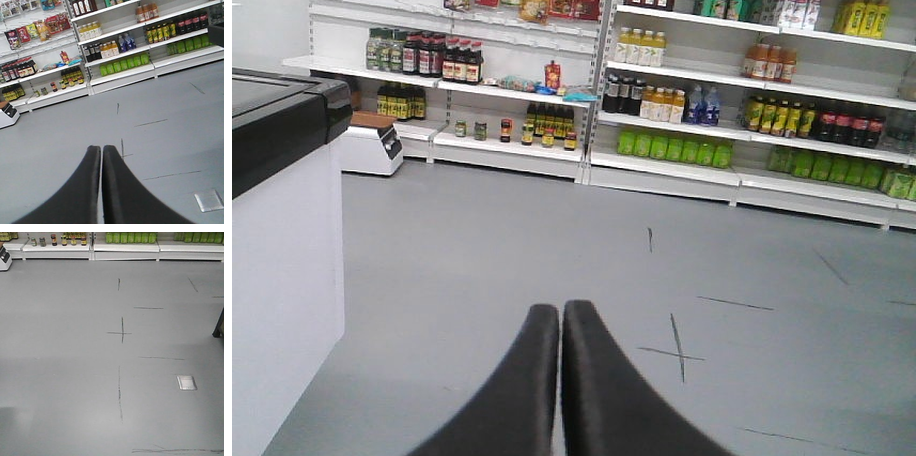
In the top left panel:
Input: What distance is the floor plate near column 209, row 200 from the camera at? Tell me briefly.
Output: The floor plate near column 209, row 200 is at a depth of 1.180 m.
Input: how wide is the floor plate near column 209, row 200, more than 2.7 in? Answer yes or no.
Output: Yes.
